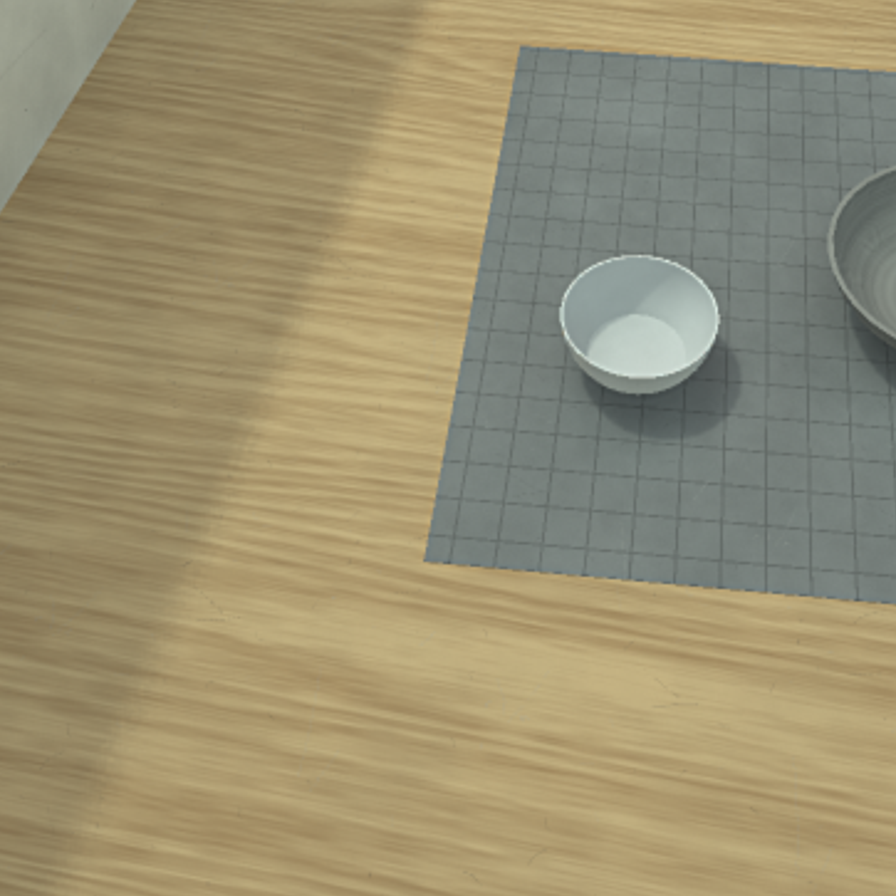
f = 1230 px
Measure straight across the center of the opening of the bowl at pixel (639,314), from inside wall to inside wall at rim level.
about 83 millimetres
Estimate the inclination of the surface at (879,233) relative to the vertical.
about 50°
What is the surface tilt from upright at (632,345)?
about 90°
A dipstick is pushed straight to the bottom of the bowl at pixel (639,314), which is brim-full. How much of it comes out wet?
about 34 millimetres
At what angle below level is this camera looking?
about 56°
